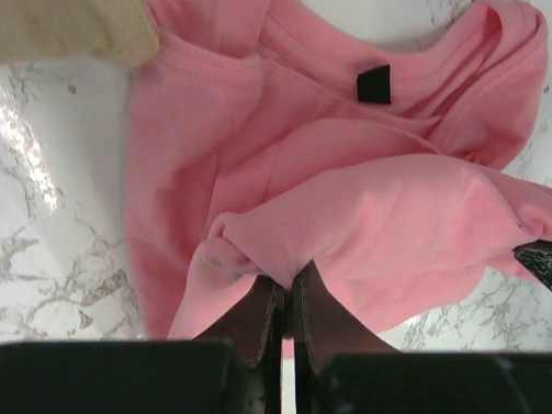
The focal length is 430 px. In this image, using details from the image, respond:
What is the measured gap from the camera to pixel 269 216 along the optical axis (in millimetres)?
138

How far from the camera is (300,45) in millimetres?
194

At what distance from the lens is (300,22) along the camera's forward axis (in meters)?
0.19

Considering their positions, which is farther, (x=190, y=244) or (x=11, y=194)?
(x=190, y=244)

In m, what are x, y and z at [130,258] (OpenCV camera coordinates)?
(-0.070, 0.025, 0.210)

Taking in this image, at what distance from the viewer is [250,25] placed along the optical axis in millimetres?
175

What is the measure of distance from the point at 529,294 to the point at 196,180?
32.7 centimetres

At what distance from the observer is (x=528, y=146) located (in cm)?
28.3

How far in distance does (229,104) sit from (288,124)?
0.03m

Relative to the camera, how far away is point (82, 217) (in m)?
0.20

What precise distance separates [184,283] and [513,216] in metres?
0.16

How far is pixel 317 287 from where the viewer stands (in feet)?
0.37

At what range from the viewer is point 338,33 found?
0.20m

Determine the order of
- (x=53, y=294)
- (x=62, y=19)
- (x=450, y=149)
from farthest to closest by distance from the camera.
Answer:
(x=450, y=149), (x=53, y=294), (x=62, y=19)

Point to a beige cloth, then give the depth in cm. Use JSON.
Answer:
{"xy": [36, 0], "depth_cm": 12.3}

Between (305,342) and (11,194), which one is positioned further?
(11,194)

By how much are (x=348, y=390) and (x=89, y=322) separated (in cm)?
21.8

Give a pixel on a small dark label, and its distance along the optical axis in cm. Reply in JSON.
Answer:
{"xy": [373, 84], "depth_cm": 20.6}

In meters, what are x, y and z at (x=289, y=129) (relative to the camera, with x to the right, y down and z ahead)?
(0.006, -0.037, 0.204)
